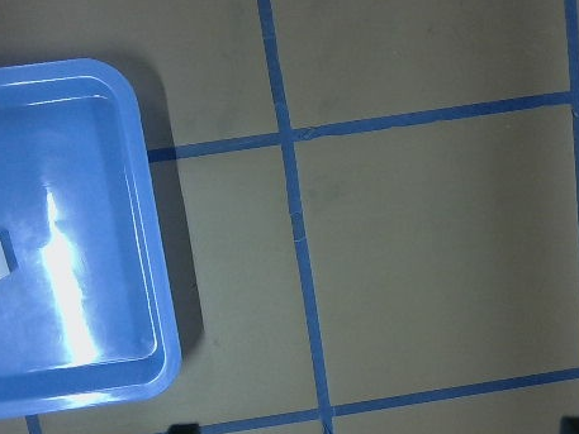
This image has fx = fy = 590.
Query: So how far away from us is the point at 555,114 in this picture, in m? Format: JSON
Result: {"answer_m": 0.47}
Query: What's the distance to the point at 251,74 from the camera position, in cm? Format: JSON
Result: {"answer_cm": 46}
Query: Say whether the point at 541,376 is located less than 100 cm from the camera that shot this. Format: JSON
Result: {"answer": true}
